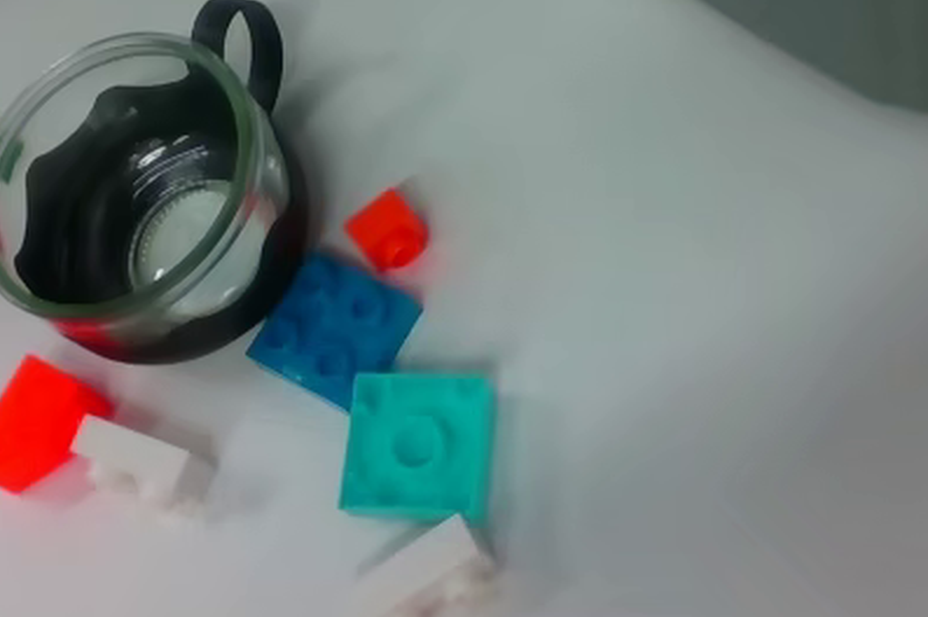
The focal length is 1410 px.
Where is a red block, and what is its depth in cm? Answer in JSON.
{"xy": [24, 440], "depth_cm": 35.0}
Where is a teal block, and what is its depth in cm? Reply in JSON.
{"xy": [419, 456], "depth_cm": 31.7}
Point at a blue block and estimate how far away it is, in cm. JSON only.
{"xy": [340, 323], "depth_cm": 34.0}
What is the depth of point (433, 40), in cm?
37.7
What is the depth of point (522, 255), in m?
0.341
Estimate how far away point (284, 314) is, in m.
0.345
